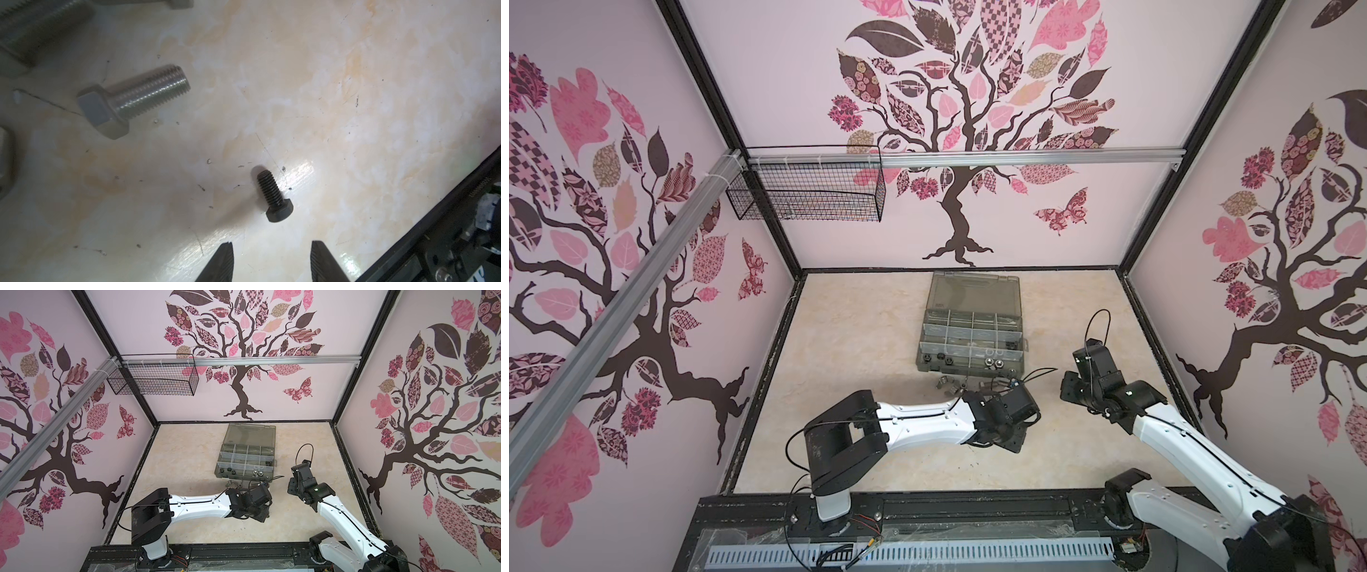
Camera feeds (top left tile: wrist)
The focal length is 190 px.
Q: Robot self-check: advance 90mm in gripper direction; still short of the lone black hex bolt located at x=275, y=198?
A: no
